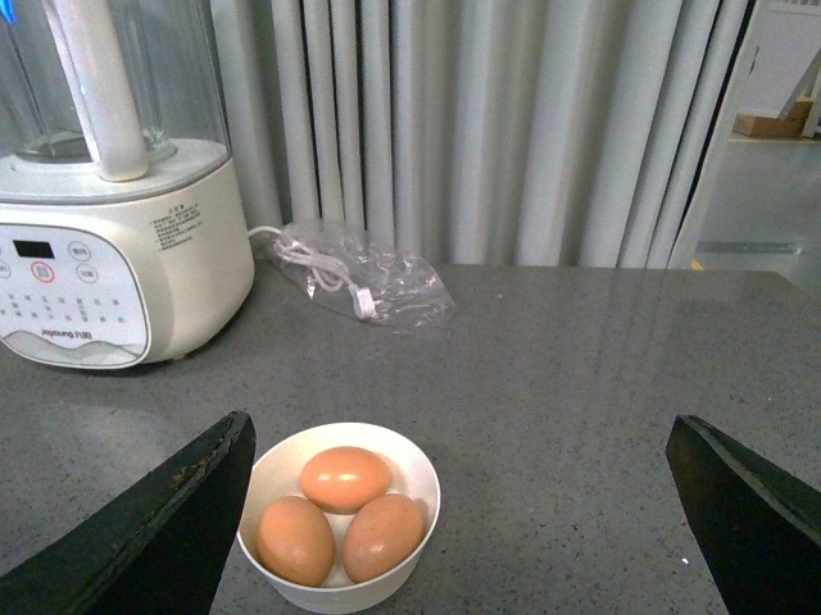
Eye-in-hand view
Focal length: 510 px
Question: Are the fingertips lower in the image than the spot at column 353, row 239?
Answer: yes

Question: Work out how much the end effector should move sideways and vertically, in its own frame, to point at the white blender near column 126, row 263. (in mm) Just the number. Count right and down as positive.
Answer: [-228, 92]

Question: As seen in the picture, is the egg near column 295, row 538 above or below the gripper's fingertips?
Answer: below

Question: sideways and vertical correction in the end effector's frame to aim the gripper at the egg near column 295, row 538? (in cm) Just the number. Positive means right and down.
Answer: [-7.1, 17.5]

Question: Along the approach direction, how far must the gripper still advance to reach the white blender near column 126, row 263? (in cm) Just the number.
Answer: 28.0

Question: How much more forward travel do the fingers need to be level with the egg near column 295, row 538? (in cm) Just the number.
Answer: 10.2

